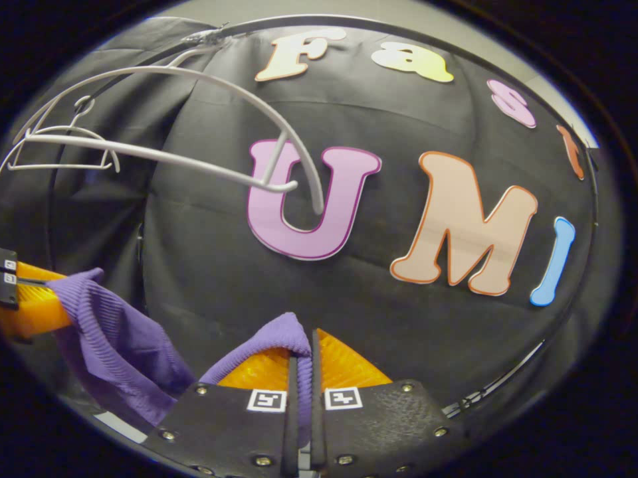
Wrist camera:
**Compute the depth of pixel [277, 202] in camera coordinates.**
46.3 cm.

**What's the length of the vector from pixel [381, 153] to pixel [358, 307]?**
37.4 cm.

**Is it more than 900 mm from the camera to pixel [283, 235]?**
No.

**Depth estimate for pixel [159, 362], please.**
11.3 cm.

